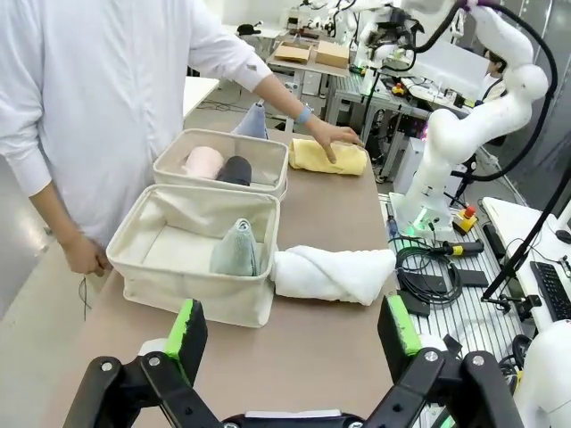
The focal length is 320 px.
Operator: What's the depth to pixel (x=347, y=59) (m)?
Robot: 2.191 meters.
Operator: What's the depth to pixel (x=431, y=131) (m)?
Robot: 0.933 meters.
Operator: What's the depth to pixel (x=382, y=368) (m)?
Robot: 0.521 meters.
